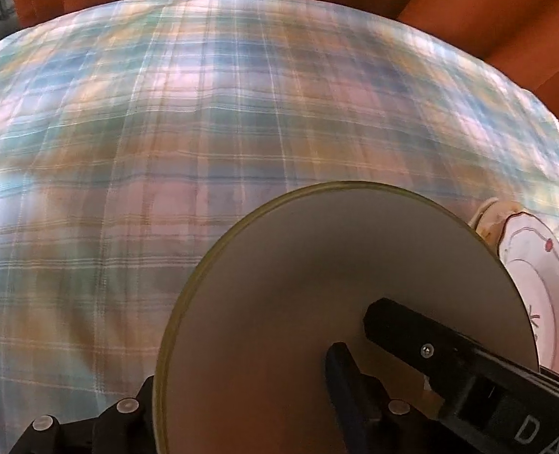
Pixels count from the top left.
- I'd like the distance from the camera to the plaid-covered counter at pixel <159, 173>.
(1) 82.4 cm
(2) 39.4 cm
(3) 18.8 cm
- 3
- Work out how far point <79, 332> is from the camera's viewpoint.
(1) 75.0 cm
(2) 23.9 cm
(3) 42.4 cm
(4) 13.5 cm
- 4
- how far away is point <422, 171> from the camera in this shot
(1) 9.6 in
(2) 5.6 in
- 1
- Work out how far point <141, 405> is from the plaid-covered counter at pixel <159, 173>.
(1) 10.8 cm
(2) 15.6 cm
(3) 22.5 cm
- 2
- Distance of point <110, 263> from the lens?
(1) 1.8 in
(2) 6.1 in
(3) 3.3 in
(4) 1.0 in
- 2
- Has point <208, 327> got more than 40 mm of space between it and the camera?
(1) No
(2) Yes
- 2
